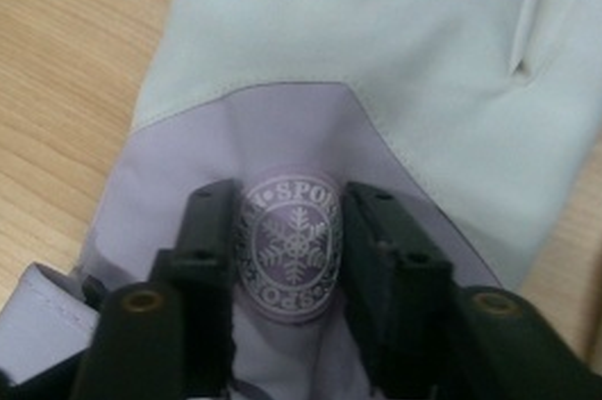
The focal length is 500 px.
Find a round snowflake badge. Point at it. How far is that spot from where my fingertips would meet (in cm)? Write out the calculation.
Where the fingertips would meet: pixel (278, 230), depth ≈ 11.2 cm
Round snowflake badge: pixel (287, 242), depth ≈ 10.2 cm
Forward = object depth − fingertip depth = 10.2 − 11.2 = -1.0 cm
Right of the fingertips ≈ 0.1 cm
Down from the fingertips ≈ 0.2 cm
Straight-line distance = √(forward² + right² + down²) = √((-1.0)² + 0.1² + 0.2²) = 1.0 cm
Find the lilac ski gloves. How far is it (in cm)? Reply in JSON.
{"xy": [394, 55], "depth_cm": 12.2}
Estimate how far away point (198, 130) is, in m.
0.116
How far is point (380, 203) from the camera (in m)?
0.096
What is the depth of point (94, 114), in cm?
19.2
